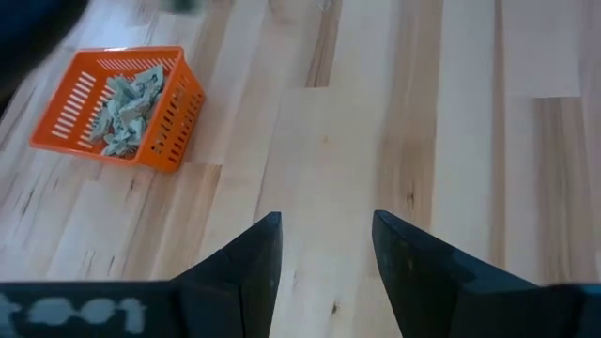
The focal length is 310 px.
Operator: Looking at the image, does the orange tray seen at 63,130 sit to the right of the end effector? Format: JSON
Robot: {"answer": false}
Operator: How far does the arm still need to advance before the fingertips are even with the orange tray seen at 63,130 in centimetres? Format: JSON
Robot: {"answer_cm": 21.3}
